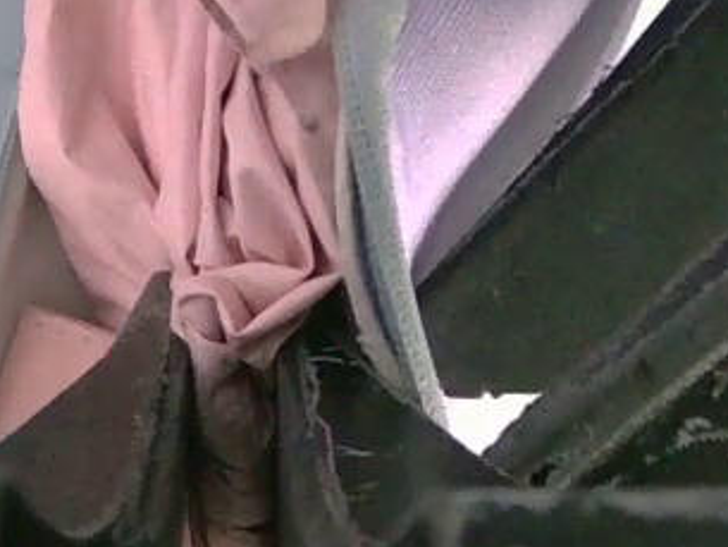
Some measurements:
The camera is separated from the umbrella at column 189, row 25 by 119 mm.
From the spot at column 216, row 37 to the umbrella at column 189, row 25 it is 6 mm.
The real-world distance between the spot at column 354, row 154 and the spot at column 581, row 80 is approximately 32 mm.
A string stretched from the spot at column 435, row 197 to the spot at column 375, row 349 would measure 21 mm.
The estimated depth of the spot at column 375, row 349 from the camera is 110 mm.
